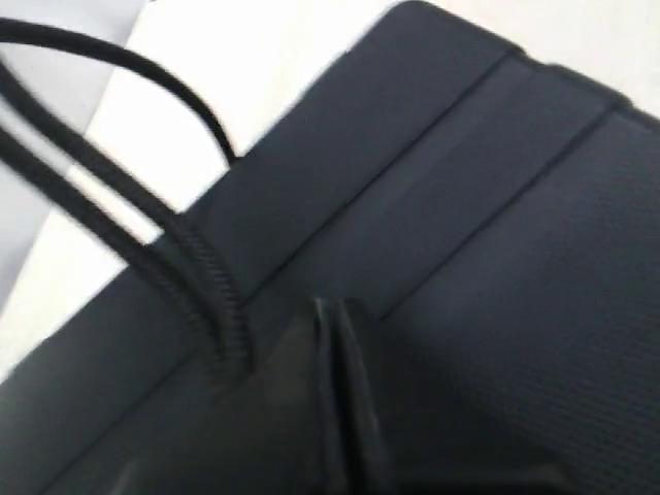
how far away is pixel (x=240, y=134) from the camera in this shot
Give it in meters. 0.293 meters
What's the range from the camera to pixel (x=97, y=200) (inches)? 13.6 inches
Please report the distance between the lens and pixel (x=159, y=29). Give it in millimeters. 414 millimeters
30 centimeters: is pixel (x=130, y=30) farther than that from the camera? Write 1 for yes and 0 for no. 1
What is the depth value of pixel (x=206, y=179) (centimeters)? 29.1 centimeters
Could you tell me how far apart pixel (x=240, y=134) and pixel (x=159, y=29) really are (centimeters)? 18.3 centimeters
